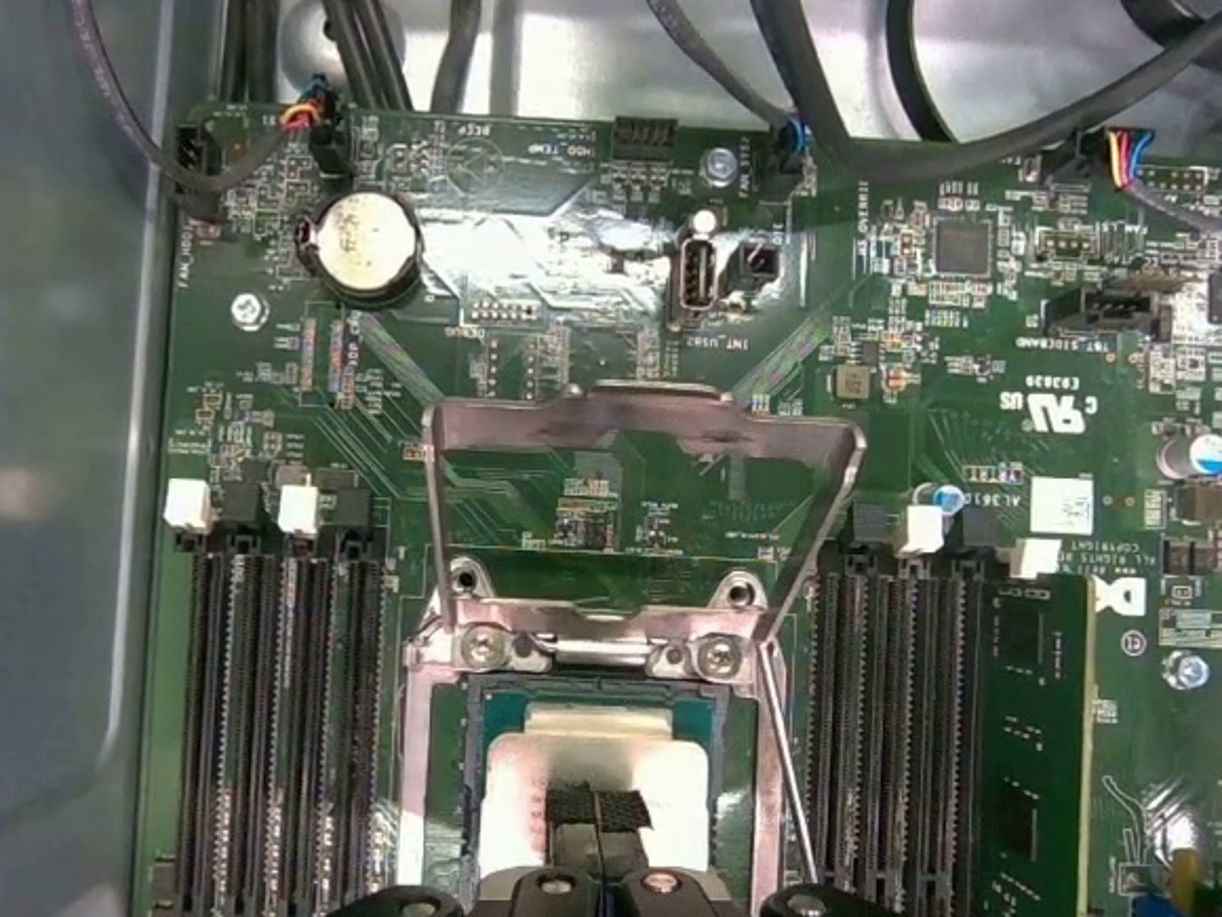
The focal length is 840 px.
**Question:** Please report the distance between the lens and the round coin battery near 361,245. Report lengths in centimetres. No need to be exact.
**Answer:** 17 centimetres

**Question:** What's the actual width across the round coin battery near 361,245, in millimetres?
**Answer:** 25 millimetres

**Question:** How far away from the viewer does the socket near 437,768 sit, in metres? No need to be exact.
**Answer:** 0.17 metres

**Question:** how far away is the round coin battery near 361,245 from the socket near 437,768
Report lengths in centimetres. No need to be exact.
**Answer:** 11 centimetres

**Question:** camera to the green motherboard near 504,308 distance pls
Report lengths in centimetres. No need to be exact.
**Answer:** 17 centimetres

